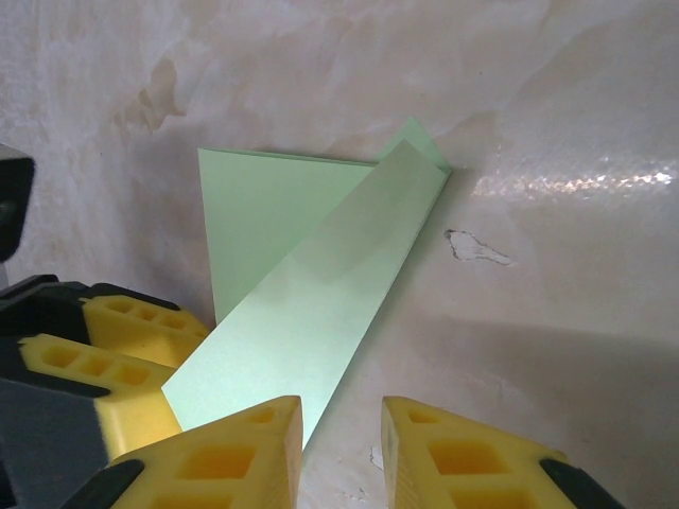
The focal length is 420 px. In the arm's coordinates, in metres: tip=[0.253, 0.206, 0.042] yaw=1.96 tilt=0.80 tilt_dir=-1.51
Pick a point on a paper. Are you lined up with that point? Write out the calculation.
Paper: pixel (333, 227)
Where the gripper would land, going straight down: (423, 367)
Error right in the picture ~ -0.018 m
Error up in the picture ~ 0.039 m
Picture right, in the arm's axes = (cos(yaw), sin(yaw)) = (cos(1.96), sin(1.96)) = (-0.379, 0.925)
Picture up, in the arm's axes = (-sin(yaw), cos(yaw)) = (-0.925, -0.379)
Move = error right * picture right + error up * picture up = -0.018 * (-0.379, 0.925) + 0.039 * (-0.925, -0.379) = (-0.029, -0.031) m
New position = tip + move = (0.253, 0.206) + (-0.029, -0.031) = (0.224, 0.175) m
Length of the move = sqrt((-0.029)**2 + (-0.031)**2) = 0.042 m
Lined up (within 0.02 m)? 0.042 >= 0.02, so no
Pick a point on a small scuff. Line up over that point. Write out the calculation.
Small scuff: pixel (468, 248)
Where the gripper would land, going straight down: (423, 367)
Error right in the picture ~ 0.011 m
Error up in the picture ~ 0.034 m
Picture right, in the arm's axes = (cos(yaw), sin(yaw)) = (cos(1.96), sin(1.96)) = (-0.379, 0.925)
Picture up, in the arm's axes = (-sin(yaw), cos(yaw)) = (-0.925, -0.379)
Move = error right * picture right + error up * picture up = 0.011 * (-0.379, 0.925) + 0.034 * (-0.925, -0.379) = (-0.036, -0.003) m
New position = tip + move = (0.253, 0.206) + (-0.036, -0.003) = (0.217, 0.203) m
Length of the move = sqrt((-0.036)**2 + (-0.003)**2) = 0.036 m
Lined up before moving (within 0.02 m)? 0.036 >= 0.02, so no
